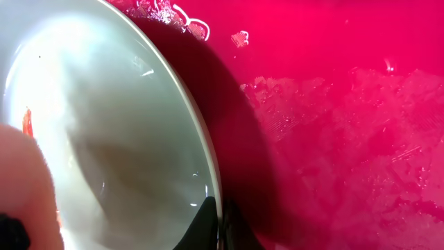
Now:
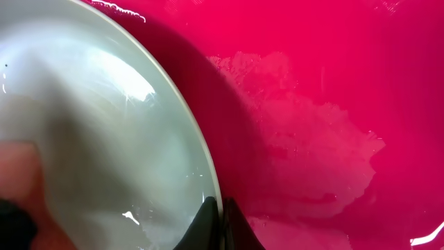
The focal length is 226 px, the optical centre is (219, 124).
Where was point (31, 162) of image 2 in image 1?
[116, 146]
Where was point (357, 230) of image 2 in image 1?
out of view
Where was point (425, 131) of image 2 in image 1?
out of view
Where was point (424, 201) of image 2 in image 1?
out of view
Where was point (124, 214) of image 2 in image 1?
hidden
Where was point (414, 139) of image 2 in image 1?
out of view
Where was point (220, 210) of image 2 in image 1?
on the gripper
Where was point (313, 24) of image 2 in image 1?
out of view
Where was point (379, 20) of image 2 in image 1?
out of view
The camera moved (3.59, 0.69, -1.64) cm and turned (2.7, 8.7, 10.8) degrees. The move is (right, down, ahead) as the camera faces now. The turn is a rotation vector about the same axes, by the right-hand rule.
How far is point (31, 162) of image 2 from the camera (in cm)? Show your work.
In image 1: (116, 146)
Lens distortion: small
Without the rotation = (116, 146) rotated by (-2.7, -8.7, -10.8) degrees = (78, 183)
Shift in x = 78 - 31 = 47 px
Pixels from centre = 78 - 219 = -141 px
Depth = (focal length × move right - pixels from centre × move ahead) / shift = (226 × 3.59 - (-141) × (-1.64)) / 47 = (811.34 - 231.24) / 47 = 580.1 / 47 = 12.3 cm
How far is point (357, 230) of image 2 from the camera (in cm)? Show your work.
In image 1: out of view, so can't triangulate
Estimated depth ≈ 9.0 cm
